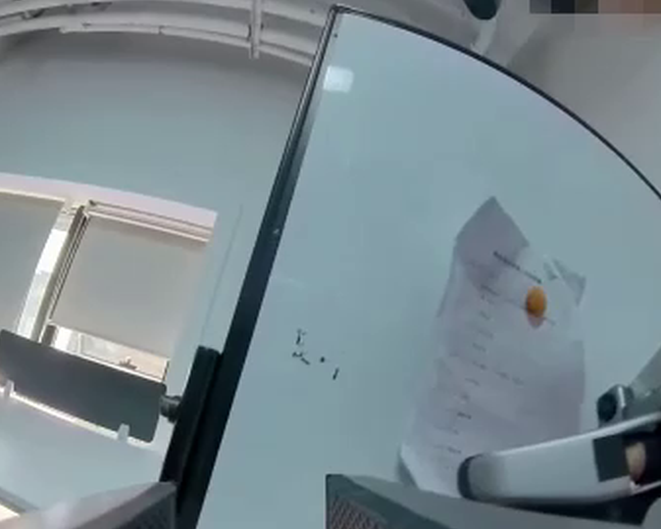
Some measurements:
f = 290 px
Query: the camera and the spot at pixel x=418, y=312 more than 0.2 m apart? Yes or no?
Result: yes
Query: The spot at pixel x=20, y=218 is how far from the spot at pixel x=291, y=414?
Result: about 187.1 cm
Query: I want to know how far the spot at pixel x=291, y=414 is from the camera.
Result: about 21.4 cm
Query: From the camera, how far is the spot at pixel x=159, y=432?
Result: about 79.4 cm
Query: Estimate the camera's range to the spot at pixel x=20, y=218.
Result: about 108.1 cm
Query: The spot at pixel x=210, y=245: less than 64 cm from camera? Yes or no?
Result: no
